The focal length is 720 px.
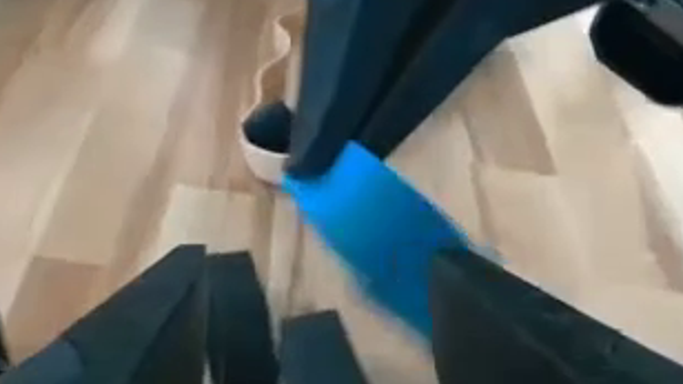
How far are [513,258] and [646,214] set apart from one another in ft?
0.26

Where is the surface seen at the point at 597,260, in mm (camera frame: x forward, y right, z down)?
(313, 105, 28)

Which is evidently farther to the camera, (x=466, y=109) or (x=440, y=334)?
(x=466, y=109)

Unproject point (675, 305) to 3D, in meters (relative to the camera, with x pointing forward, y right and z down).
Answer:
(0.303, 0.131, 0.044)

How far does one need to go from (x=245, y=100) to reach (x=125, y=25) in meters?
0.09

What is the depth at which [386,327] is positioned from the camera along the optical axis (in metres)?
0.27

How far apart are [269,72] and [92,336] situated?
0.29 m

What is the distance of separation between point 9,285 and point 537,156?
0.810 ft

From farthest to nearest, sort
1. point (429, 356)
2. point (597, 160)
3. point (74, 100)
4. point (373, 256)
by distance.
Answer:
1. point (597, 160)
2. point (74, 100)
3. point (429, 356)
4. point (373, 256)

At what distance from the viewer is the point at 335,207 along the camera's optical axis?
0.417ft

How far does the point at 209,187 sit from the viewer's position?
300mm

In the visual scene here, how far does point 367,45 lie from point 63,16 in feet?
0.98

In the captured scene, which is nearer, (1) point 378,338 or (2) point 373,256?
(2) point 373,256

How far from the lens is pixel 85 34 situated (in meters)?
0.37

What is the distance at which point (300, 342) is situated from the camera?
23.1cm

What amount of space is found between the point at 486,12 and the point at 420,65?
0.02 m

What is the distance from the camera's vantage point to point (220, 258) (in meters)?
0.25

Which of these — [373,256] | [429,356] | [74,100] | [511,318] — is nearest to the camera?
[511,318]

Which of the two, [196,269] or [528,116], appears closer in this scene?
[196,269]

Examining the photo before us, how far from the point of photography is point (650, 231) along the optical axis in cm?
33.4

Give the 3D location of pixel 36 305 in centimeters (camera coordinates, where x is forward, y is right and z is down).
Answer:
(24.0, -10.5, 3.9)

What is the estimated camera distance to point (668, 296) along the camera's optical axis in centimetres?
30.6

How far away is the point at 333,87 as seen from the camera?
0.13 metres
